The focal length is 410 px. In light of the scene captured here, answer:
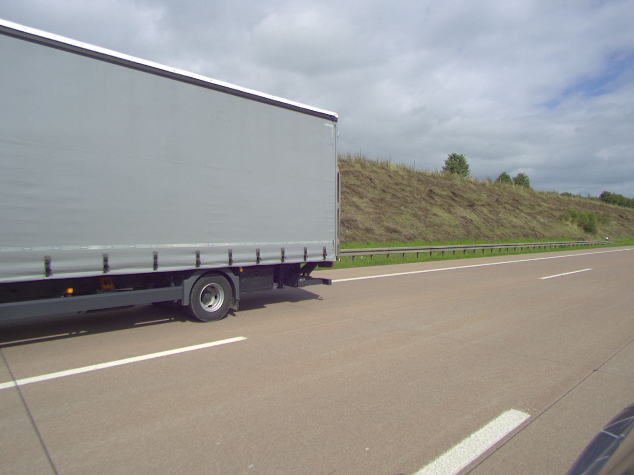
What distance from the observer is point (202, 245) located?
649cm

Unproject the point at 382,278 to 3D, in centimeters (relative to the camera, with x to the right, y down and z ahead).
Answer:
(207, 127, 1315)

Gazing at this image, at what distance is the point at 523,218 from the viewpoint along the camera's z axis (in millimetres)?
51698

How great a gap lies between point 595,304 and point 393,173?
115ft

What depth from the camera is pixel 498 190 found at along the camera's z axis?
6199 centimetres

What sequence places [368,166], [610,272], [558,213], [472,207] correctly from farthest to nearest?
[558,213] → [472,207] → [368,166] → [610,272]

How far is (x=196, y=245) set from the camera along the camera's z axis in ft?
20.6

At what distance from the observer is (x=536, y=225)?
5119 cm

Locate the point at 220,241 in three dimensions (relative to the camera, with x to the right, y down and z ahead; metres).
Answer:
(-1.60, 0.07, 6.60)

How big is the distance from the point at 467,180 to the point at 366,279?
50.6 m

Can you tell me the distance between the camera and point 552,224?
2239 inches

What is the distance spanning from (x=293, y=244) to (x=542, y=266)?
14.5m

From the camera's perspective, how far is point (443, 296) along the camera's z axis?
9613 millimetres

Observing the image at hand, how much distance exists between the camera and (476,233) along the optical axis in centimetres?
3780

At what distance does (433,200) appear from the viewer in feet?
134

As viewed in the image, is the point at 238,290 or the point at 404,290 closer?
the point at 238,290

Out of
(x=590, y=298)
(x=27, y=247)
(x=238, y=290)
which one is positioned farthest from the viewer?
(x=590, y=298)

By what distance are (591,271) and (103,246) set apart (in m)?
17.1

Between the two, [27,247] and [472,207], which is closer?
[27,247]

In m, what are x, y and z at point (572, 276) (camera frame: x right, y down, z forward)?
(8.40, 1.25, 14.13)

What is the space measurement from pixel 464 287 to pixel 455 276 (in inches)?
118

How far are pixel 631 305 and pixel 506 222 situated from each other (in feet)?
132
